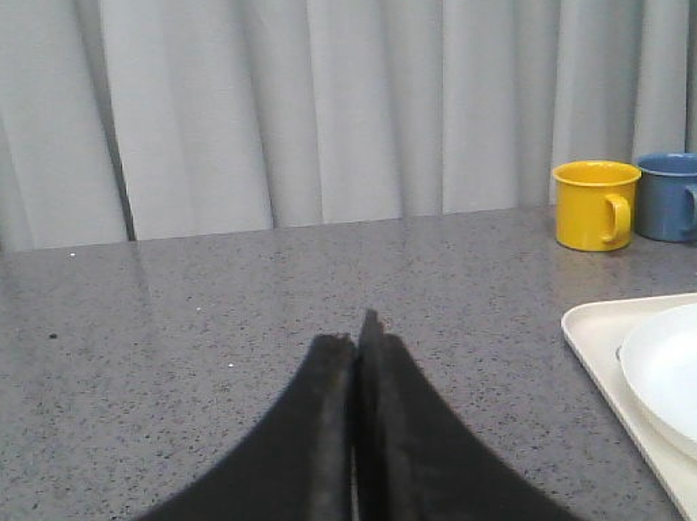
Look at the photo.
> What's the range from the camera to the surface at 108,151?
72.4 centimetres.
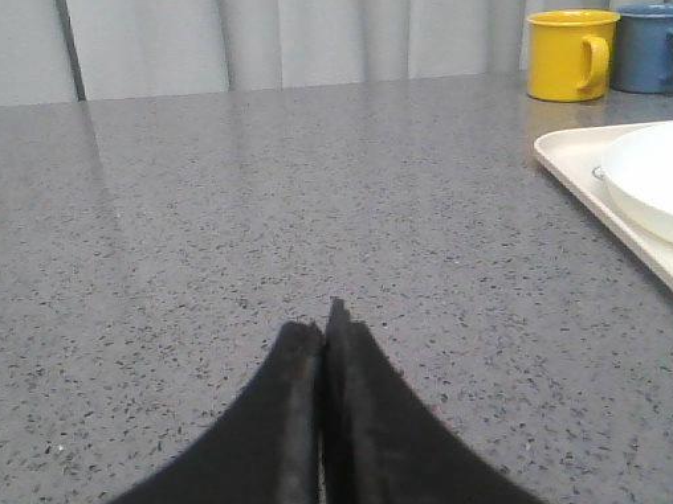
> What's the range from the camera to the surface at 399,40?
69.4 centimetres.
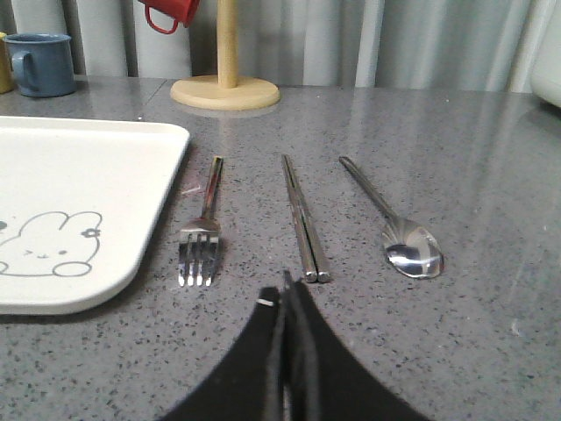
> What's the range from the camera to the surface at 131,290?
23.4 centimetres.
